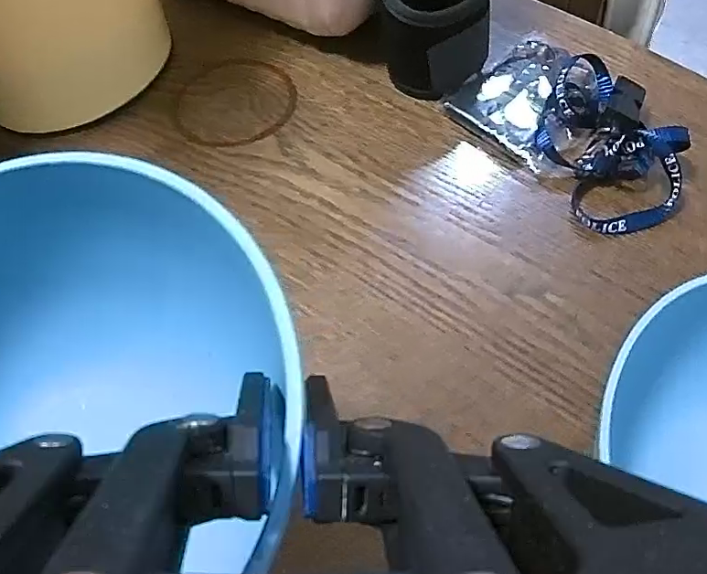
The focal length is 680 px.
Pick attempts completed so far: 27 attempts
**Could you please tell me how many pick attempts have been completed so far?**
So far, 27 attempts have been completed.

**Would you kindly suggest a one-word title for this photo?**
Tabletop

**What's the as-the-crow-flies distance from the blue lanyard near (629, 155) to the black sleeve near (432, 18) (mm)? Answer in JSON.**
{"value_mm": 134}

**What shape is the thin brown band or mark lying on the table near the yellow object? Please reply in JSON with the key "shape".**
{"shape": "ring"}

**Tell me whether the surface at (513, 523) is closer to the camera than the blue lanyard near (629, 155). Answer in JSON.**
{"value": true}

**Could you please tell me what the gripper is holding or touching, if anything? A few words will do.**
The rim of a blue bowl

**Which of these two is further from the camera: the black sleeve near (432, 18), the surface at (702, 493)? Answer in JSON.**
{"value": "black sleeve near (432, 18)"}

